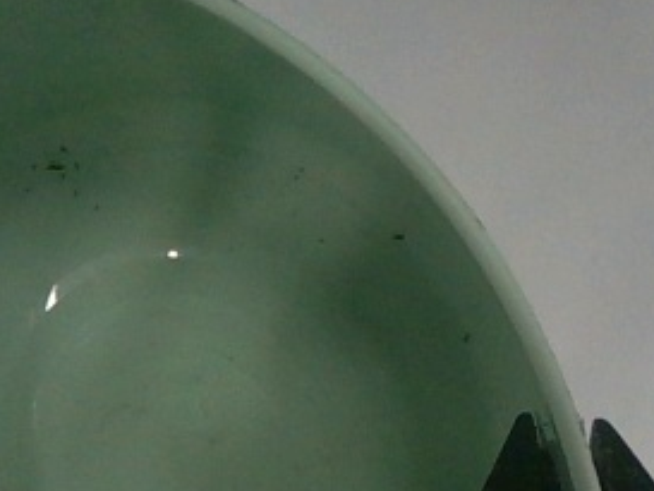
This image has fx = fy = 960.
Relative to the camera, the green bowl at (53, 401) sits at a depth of 138 mm.
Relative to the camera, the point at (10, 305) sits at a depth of 140 mm.
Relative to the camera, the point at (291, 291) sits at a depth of 127 mm.
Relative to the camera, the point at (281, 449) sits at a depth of 129 mm.
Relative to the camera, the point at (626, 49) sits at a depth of 250 mm.
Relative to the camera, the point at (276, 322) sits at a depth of 128 mm.
